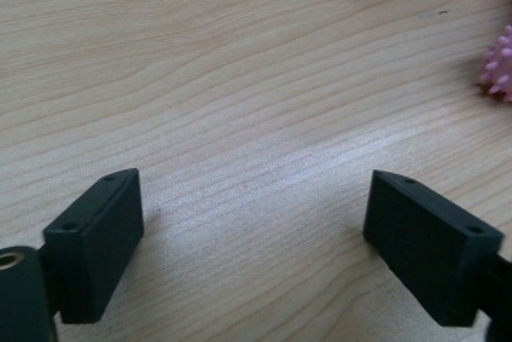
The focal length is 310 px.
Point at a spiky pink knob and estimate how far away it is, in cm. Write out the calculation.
Position in the image: (508, 64)
Edge pixels: (502, 33), (502, 100)
Size in the image = 100 - 33 = 67 px
True size ~ 2.8 cm
Distance = focal length * true size / size in the image = 310 * 2.8 / 67 = 13.0 cm
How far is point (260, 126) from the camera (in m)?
0.126
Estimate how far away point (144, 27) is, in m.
0.153
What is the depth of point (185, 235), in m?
0.104
